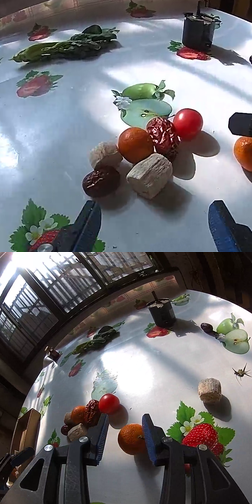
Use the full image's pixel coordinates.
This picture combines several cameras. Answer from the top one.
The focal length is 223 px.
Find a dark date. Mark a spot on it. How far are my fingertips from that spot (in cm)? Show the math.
Where the fingertips would meet: pixel (154, 204), depth ≈ 13.1 cm
Dark date: pixel (101, 181), depth ≈ 17.2 cm
Forward = object depth - fingertip depth = 17.2 - 13.1 = 4.1 cm
Right of the fingertips ≈ -4.3 cm
Down from the fingertips ≈ -0.7 cm
Total distance = √(forward² + right² + down²) = √(4.1² + (-4.3)² + (-0.7)²) = 6.0 cm
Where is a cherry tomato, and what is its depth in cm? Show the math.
Position in the image: (187, 123)
Edges: (180, 110), (195, 135)
Size in pixels = √((195 - 180)² + (135 - 110)²) = 29 px
Real size ≈ 3.0 cm
Depth = focal length · real size / size in pixels = 223 · 3.0 / 29 = 23.1 cm
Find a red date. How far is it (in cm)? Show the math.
Position in the image: (163, 135)
Edges: (155, 118), (174, 159)
Size in pixels = √((174 - 155)² + (159 - 118)²) = 45 px
Real size ≈ 4.3 cm
Depth = focal length · real size / size in pixels = 223 · 4.3 / 45 = 21.3 cm
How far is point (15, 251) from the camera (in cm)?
14.0
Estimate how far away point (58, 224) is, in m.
0.162
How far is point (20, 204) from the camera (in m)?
0.169
